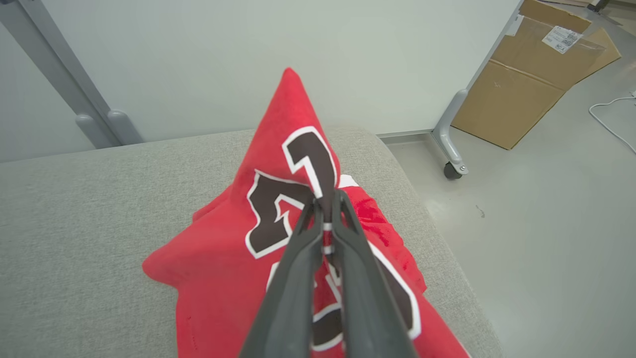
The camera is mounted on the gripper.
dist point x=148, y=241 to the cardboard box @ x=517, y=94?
Around 43.4 in, point to point.

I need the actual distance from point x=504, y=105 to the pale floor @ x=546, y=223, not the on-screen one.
approx 17.0 in

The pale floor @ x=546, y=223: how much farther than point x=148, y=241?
Around 21.0 in, I think.

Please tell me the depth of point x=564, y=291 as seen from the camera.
Approximately 26.0 in.

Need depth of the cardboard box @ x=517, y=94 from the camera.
It's 32.5 in away.

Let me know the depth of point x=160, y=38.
It's roughly 18.0 in from the lens.

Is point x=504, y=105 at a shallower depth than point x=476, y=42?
no

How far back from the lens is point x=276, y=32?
The depth is 19.7 in.

